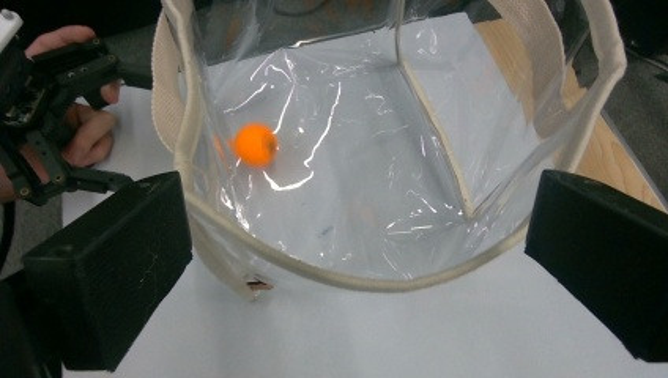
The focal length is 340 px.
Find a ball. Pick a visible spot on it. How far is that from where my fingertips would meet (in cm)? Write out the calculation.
Where the fingertips would meet: pixel (360, 208), depth ≈ 11.2 cm
Ball: pixel (256, 145), depth ≈ 34.4 cm
Ahead = object depth - fingertip depth = 34.4 - 11.2 = 23.2 cm
Right of the fingertips ≈ -8.7 cm
Down from the fingertips ≈ -5.0 cm
Total distance = √(ahead² + right² + down²) = √(23.2² + (-8.7)² + (-5.0)²) = 25.3 cm
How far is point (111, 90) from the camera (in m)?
0.304
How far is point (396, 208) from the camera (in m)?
0.340
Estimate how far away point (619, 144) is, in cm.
38.7
